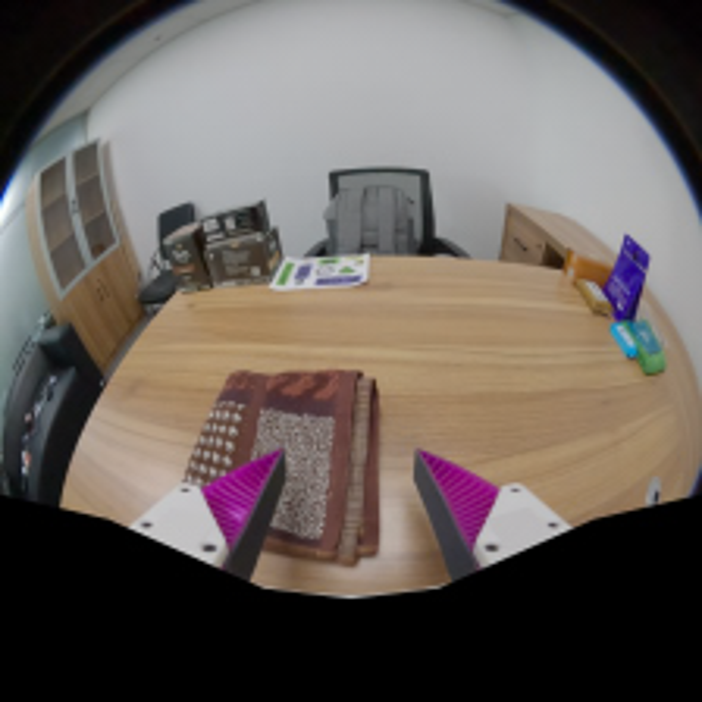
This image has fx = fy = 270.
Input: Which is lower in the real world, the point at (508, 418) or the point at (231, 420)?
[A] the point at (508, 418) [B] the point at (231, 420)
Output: [A]
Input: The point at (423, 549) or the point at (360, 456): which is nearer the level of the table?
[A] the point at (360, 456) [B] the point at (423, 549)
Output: [B]
